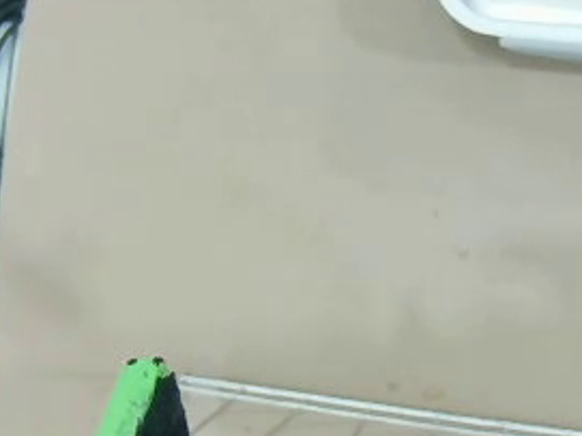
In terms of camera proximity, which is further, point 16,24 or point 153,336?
point 16,24

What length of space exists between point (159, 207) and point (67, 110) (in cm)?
9.3

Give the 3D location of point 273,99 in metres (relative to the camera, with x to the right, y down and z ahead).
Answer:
(-0.011, -0.068, 0.449)

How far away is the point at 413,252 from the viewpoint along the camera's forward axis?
42.1 cm

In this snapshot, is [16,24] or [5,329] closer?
[5,329]

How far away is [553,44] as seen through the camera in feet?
1.240

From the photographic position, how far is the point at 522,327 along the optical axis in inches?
15.76

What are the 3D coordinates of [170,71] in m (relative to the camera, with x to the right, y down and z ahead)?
(-0.075, -0.088, 0.470)

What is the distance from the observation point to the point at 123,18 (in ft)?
1.584

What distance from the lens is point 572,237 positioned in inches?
15.51

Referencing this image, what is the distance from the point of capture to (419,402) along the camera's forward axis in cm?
41.6

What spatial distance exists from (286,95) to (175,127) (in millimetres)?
72

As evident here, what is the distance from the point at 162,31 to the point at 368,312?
213 mm

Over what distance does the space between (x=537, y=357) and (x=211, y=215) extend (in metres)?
0.202

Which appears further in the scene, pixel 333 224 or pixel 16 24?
pixel 16 24

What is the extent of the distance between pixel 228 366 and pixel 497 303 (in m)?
0.158

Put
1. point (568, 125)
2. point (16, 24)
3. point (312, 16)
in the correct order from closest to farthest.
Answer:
point (568, 125)
point (312, 16)
point (16, 24)

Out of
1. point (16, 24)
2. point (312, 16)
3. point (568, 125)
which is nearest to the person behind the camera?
point (568, 125)

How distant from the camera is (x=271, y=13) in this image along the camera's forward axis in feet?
1.489

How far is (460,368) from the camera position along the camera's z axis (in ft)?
1.344

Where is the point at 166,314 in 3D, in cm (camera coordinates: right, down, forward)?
(-7.5, 5.7, 46.2)

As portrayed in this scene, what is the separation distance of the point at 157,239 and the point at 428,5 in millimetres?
209

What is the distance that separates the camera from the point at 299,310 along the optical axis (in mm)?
438
